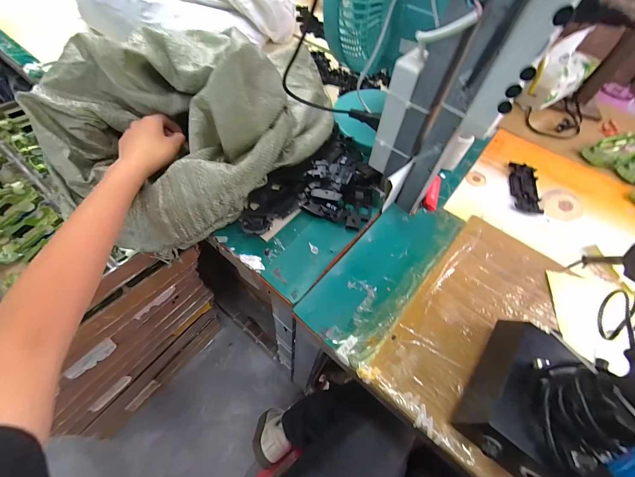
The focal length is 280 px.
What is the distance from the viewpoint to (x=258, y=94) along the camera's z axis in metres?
0.35

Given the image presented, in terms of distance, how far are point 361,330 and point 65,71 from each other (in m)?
0.52

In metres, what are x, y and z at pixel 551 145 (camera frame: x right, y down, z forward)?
(0.517, -0.205, 0.612)

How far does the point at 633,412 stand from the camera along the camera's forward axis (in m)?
0.20

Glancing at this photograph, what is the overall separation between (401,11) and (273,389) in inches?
43.53

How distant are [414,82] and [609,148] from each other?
21.22 inches

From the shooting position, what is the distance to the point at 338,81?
62.9 centimetres

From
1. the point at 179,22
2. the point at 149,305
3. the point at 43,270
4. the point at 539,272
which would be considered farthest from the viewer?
the point at 149,305

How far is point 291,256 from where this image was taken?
390mm

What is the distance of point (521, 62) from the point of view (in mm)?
248

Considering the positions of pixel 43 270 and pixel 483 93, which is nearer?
pixel 43 270

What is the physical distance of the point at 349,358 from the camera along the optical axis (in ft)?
1.06

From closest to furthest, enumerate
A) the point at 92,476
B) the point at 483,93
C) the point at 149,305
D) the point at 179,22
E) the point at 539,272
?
the point at 483,93 < the point at 539,272 < the point at 179,22 < the point at 149,305 < the point at 92,476

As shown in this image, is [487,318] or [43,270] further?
[487,318]

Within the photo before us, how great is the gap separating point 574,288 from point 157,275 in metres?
0.72

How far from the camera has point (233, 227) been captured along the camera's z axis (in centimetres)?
40.2

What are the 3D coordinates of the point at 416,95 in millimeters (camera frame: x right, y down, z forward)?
(119, -171, 331)

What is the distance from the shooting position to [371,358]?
0.33 metres

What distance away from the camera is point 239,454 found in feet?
2.91

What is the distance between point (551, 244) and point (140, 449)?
1189 millimetres

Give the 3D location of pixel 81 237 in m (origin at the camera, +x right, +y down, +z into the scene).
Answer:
(-0.233, -0.001, 0.274)

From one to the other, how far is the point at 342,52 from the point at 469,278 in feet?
1.28
